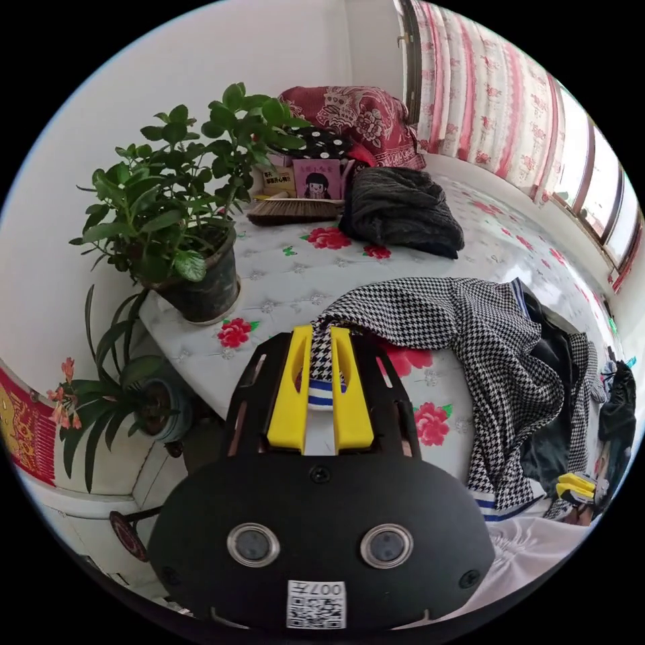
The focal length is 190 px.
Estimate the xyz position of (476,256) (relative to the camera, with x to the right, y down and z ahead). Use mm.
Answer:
(524, -253, 506)

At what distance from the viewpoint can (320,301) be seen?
0.398m

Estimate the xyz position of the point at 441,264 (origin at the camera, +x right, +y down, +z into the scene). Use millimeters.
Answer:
(335, -186, 467)

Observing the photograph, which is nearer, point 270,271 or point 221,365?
point 221,365

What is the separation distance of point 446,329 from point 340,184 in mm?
637

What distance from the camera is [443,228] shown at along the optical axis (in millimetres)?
434

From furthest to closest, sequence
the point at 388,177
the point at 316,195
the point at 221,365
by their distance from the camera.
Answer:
the point at 316,195 → the point at 388,177 → the point at 221,365

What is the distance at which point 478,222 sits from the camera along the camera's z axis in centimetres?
68.1

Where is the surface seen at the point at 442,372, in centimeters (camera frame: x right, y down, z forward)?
(21.5, 8.0, 30.4)

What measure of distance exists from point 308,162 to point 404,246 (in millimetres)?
490

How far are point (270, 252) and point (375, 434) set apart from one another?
0.537 meters

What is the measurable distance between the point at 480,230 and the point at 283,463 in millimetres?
1059

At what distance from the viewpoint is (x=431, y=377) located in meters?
0.299

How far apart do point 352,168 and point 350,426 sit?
0.814m

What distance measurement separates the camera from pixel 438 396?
11.04 inches

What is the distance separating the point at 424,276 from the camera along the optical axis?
0.435 meters

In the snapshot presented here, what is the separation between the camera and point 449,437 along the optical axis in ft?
0.789

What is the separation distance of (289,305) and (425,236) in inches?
16.95

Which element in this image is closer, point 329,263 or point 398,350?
point 398,350

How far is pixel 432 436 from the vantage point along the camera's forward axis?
0.802ft

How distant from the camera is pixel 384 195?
1.373ft

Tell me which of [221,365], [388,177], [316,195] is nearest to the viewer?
[221,365]

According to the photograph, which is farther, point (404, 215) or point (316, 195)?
point (316, 195)
